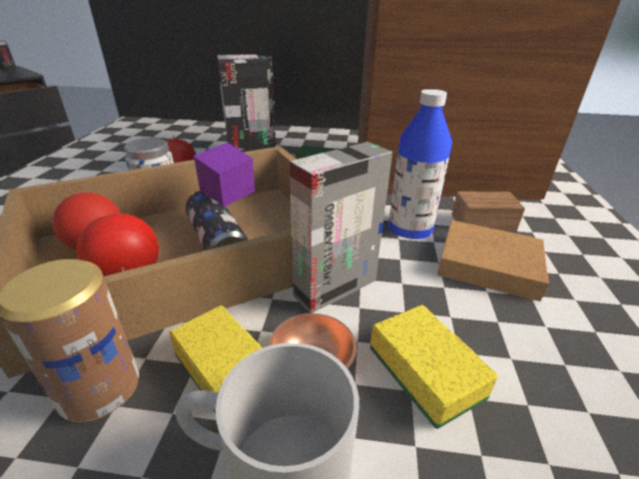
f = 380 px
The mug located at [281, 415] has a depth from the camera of 31.6 cm.
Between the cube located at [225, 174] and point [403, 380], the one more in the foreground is point [403, 380].
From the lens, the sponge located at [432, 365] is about 32.7 cm away.
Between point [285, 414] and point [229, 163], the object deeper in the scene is point [229, 163].
